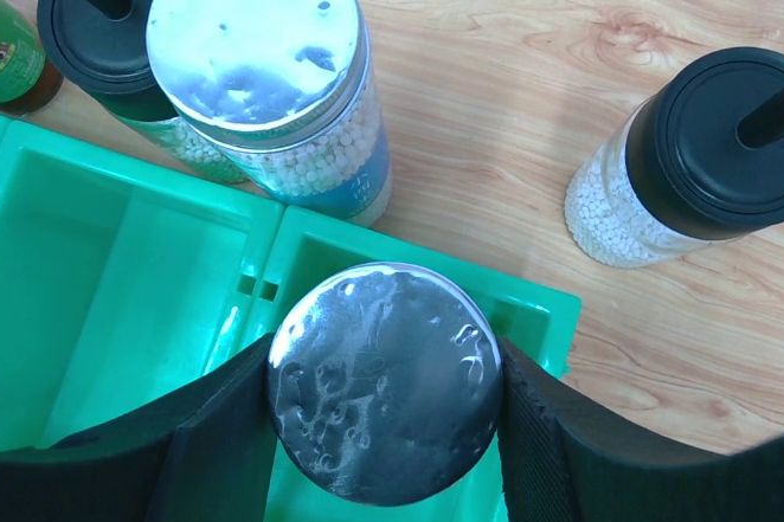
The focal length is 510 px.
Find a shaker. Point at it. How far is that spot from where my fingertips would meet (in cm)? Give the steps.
Where the fingertips would meet: pixel (387, 348), depth ~ 14.9 cm
Shaker: pixel (717, 162), depth ~ 16.4 cm
Forward = object depth - fingertip depth = 16.4 - 14.9 = 1.5 cm
Right of the fingertips ~ 10.7 cm
Down from the fingertips ~ -5.8 cm
Total distance = sqrt(forward**2 + right**2 + down**2) = sqrt(1.5**2 + 10.7**2 + (-5.8)**2) = 12.3 cm
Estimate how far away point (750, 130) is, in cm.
15.8
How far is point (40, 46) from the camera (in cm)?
27.2
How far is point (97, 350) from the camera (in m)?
0.273
